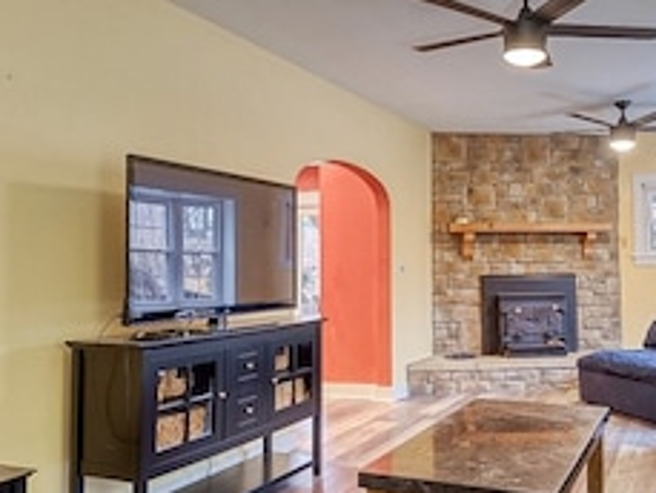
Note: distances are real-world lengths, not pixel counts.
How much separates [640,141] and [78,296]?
5306 mm

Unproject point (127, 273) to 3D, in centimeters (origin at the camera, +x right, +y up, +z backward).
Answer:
(-80, -12, -312)

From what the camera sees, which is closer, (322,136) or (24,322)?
(24,322)

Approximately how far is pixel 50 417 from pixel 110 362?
0.35 metres

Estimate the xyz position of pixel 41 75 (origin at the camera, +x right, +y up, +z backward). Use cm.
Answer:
(-112, 70, -308)

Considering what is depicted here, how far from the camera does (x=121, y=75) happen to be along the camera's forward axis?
135 inches

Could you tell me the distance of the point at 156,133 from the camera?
3.59 meters

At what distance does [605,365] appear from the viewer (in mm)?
4929

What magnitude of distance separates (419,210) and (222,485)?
3509 millimetres

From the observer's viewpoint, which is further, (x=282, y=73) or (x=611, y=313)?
(x=611, y=313)

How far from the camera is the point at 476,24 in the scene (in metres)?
3.64

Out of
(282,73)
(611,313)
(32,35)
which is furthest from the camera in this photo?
(611,313)

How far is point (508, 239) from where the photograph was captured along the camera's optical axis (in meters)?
6.57

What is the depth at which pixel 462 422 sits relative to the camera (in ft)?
9.69

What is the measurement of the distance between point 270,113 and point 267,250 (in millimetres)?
967

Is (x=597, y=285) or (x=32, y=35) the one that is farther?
(x=597, y=285)

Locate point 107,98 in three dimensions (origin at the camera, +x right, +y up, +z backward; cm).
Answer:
(-95, 67, -336)

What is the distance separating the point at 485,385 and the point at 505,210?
1.72m

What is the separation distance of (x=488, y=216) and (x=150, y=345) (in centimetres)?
432

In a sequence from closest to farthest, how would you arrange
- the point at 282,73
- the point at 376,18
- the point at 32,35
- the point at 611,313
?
the point at 32,35, the point at 376,18, the point at 282,73, the point at 611,313

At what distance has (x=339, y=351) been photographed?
6280mm

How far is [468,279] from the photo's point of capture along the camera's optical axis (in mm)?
6609

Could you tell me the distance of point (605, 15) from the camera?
3390mm
